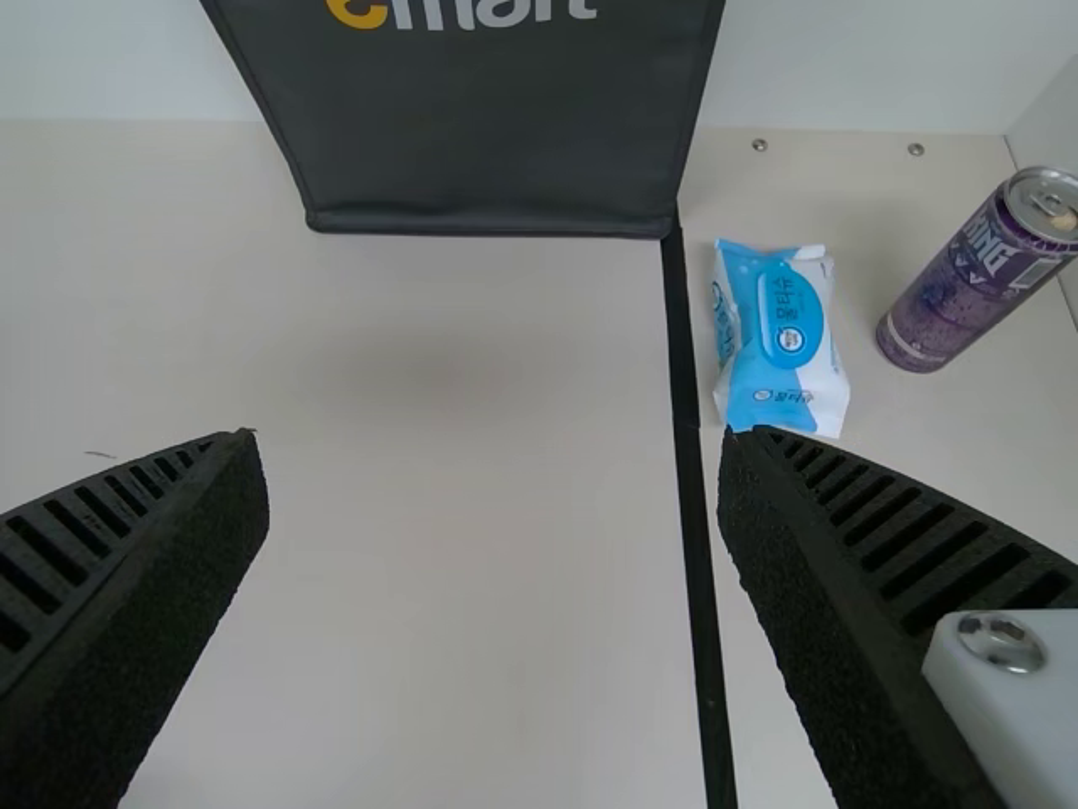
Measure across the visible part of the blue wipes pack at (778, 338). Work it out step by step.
True span ~ 7.6 cm
Opposite edges: (719, 340), (832, 338)
Span in pixels = sqrt((832 - 719)**2 + (340 - 338)**2) = 113 px
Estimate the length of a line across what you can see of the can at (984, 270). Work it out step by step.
True span ~ 5.5 cm
Opposite edges: (952, 238), (1017, 303)
Span in pixels = sqrt((1017 - 952)**2 + (303 - 238)**2) = 92 px
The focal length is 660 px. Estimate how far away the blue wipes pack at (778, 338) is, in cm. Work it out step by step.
Depth = focal length * true span / span in pixels = 660 * 7.6 / 113 = 44.4 cm
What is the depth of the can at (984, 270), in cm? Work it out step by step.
Depth = focal length * true span / span in pixels = 660 * 5.5 / 92 = 39.5 cm
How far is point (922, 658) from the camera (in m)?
0.065
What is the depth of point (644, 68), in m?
0.408
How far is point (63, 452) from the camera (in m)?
0.455
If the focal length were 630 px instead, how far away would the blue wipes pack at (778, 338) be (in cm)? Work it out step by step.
Depth = focal length * true span / span in pixels = 630 * 7.6 / 113 = 42.4 cm
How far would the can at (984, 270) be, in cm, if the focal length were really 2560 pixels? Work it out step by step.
Depth = focal length * true span / span in pixels = 2560 * 5.5 / 92 = 153.0 cm
